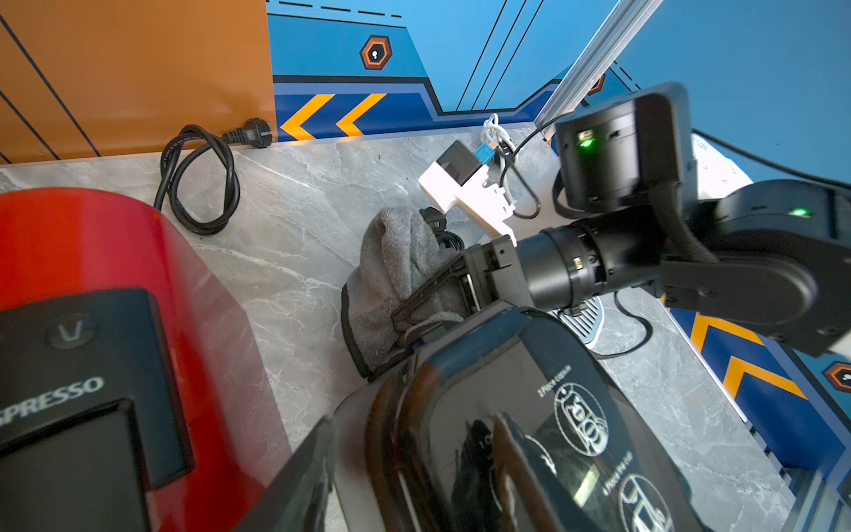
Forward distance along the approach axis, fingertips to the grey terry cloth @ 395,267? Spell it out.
Fourteen centimetres.
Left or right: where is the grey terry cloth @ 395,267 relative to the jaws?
Left.
